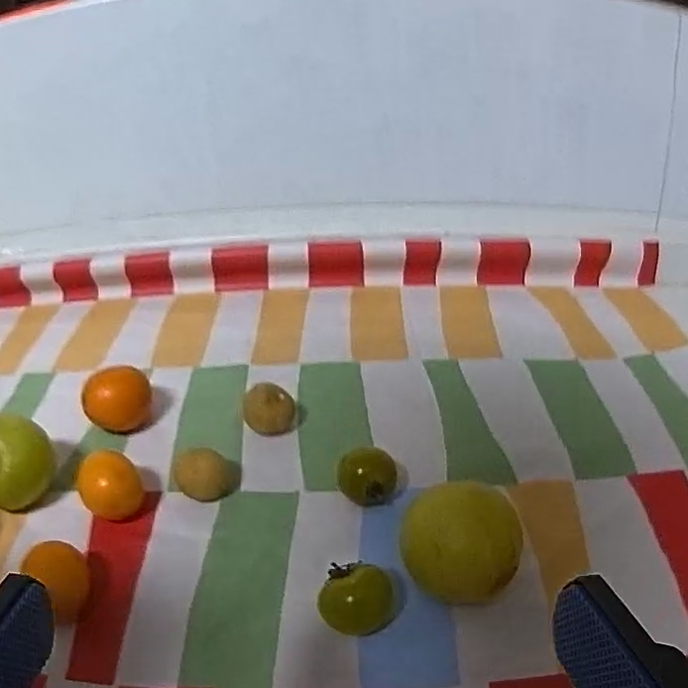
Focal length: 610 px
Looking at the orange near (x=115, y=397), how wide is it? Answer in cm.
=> 4.0
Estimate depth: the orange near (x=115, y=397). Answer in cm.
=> 32.6
